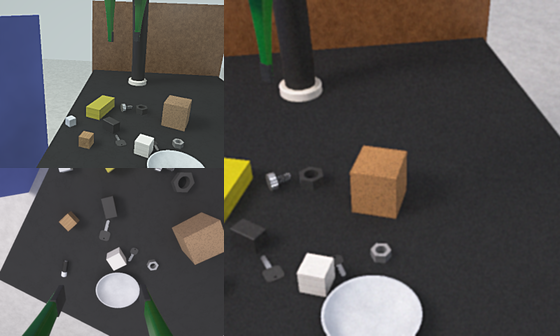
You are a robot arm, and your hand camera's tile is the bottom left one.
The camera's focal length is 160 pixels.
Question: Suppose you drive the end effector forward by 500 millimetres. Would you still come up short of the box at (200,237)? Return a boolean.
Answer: False

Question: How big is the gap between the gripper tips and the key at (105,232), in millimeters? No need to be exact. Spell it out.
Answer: Two hundred sixty-nine millimetres.

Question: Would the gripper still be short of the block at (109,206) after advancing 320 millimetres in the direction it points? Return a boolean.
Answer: False

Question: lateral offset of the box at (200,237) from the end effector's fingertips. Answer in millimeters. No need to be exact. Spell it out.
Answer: Right one hundred ninety-three millimetres.

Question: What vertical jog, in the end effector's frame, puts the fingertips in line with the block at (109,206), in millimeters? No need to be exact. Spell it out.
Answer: Up fifty-nine millimetres.

